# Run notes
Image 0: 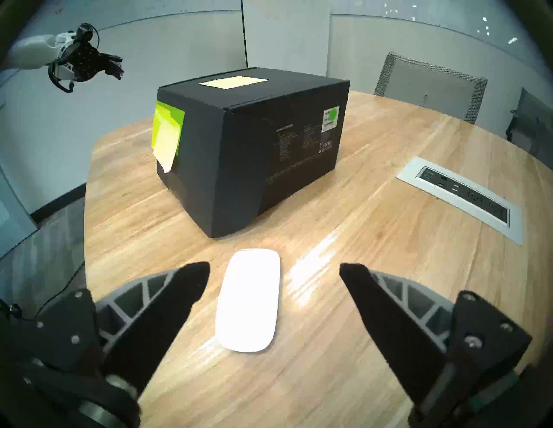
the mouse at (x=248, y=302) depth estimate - 196 mm.
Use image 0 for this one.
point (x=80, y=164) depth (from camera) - 1504 mm.
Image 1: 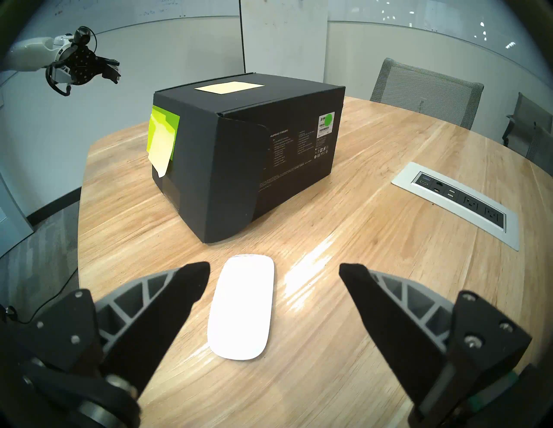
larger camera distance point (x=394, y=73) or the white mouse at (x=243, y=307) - Point (x=394, y=73).
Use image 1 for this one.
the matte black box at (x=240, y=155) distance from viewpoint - 216 mm.
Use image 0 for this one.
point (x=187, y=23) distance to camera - 1508 mm.
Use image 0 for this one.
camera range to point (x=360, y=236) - 270 mm.
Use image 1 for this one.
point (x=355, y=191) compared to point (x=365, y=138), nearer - Point (x=355, y=191).
